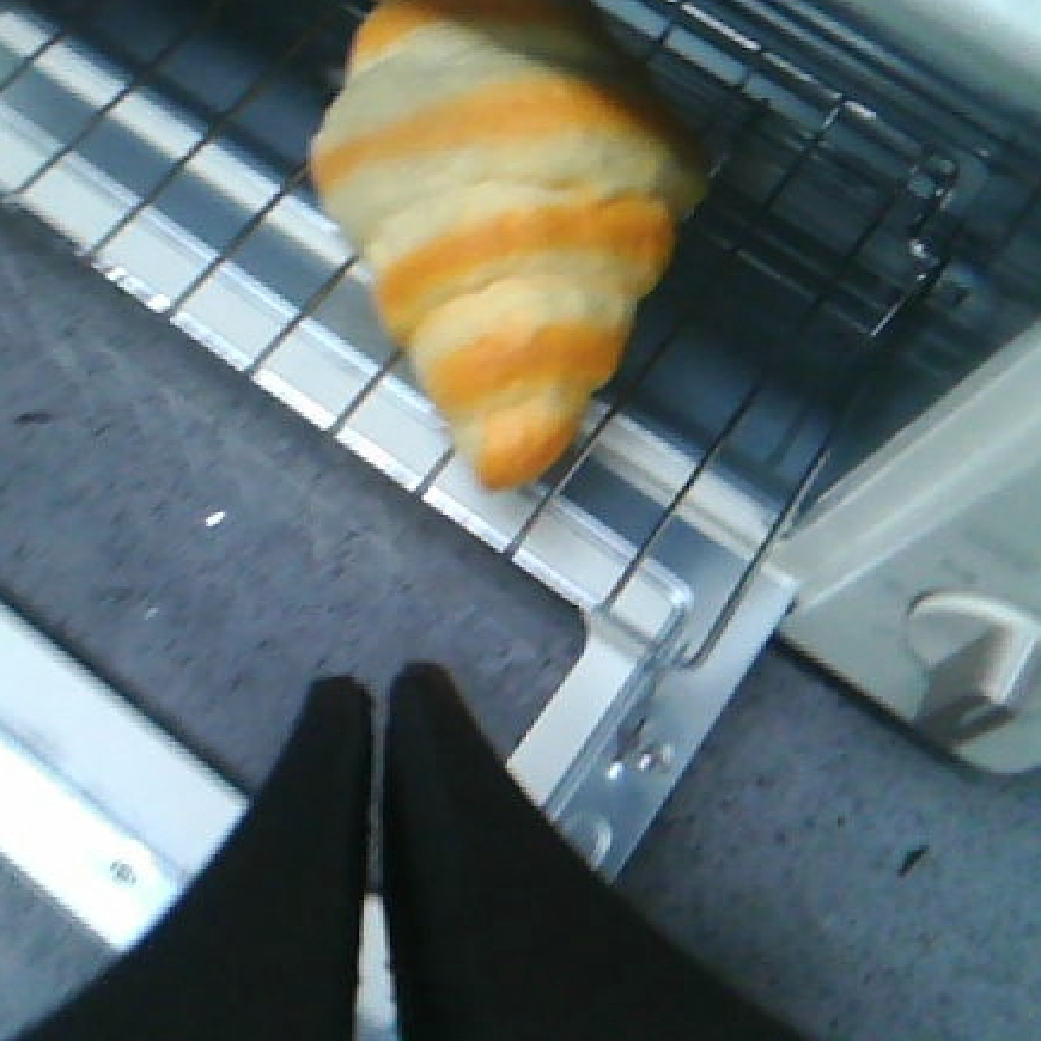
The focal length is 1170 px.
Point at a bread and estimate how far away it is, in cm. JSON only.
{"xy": [503, 166], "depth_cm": 24.0}
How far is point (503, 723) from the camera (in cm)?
30.4
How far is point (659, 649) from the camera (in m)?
0.282
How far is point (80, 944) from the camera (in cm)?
27.0
